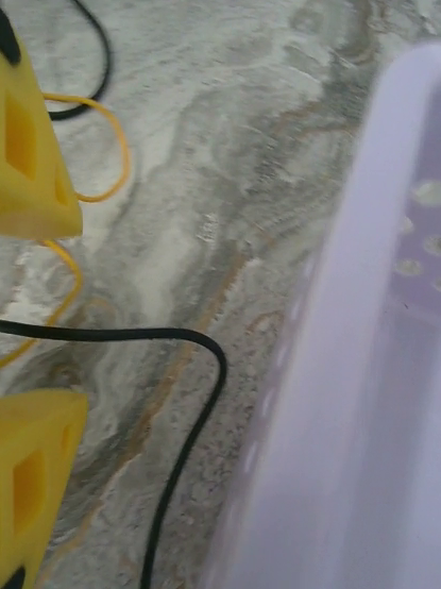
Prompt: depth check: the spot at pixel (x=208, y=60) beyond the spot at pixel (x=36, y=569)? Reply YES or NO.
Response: YES.

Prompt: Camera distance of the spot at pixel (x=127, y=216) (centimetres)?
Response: 14.7

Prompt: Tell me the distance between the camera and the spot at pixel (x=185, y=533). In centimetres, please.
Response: 11.6

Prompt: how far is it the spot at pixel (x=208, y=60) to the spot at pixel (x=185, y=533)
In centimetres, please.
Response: 18.0

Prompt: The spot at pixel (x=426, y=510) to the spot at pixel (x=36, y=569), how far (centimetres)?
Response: 11.8

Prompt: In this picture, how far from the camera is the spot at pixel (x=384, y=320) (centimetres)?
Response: 14.9

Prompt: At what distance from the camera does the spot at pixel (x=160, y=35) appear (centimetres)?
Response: 17.9

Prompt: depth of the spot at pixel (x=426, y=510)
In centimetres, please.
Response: 13.0

